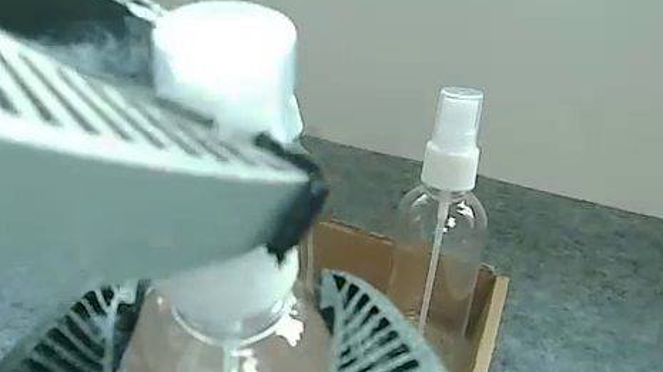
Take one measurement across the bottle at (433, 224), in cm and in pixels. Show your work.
Actual size ≈ 3.9 cm
Endpoints: (397, 218), (485, 234)
Apparent size = √((485 − 397)² + (234 − 218)²) = 89 px
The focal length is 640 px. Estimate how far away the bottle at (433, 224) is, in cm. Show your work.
Distance from the camera = focal length × actual size ÷ apparent size = 640 × 3.9 ÷ 89 = 28.0 cm
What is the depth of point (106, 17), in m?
0.095
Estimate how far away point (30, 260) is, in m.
0.063
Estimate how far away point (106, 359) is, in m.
0.099
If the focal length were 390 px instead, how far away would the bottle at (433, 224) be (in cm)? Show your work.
Distance from the camera = focal length × actual size ÷ apparent size = 390 × 3.9 ÷ 89 = 17.1 cm
